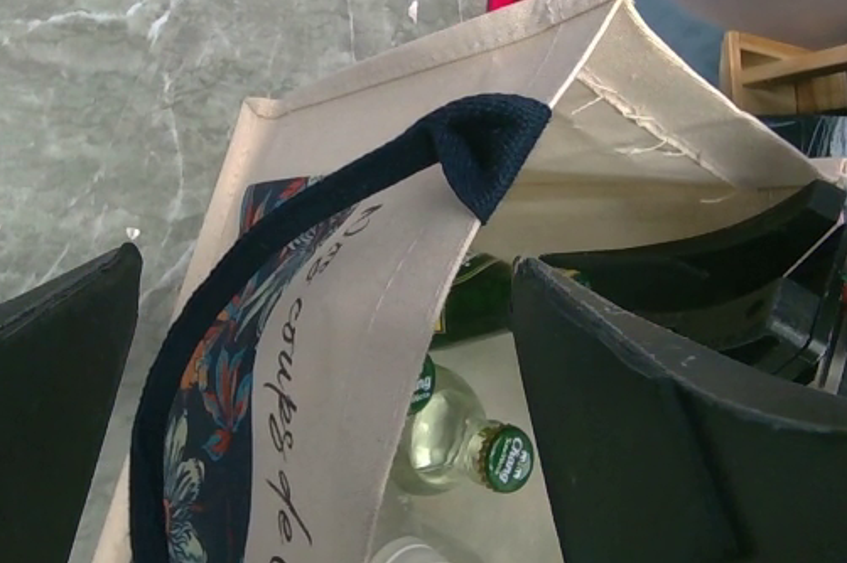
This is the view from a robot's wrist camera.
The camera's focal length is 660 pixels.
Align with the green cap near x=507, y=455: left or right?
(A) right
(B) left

A

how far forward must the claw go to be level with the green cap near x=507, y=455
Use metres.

0.008m

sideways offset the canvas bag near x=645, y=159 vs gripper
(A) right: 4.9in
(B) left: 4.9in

A

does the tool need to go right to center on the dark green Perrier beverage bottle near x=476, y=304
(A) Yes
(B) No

A

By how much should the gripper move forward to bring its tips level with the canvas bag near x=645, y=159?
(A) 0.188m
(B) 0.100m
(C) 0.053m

B

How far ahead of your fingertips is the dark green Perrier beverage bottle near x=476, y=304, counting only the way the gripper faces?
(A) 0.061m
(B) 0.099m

B

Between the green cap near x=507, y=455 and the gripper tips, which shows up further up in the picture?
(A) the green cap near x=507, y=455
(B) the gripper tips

B

